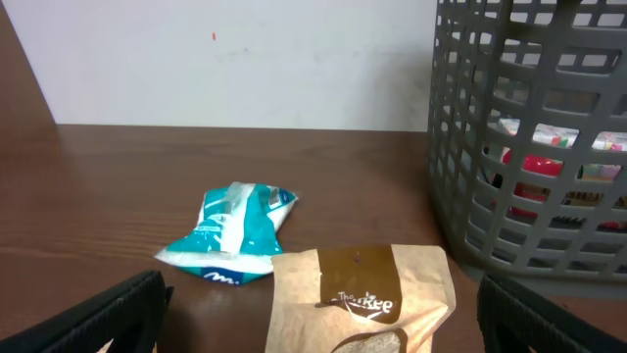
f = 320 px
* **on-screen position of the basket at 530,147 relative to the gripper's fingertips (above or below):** Above.
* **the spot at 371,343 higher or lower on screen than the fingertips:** Lower.
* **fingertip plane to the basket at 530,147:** 4.8 in.
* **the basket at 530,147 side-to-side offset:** Right: 5.5 in.
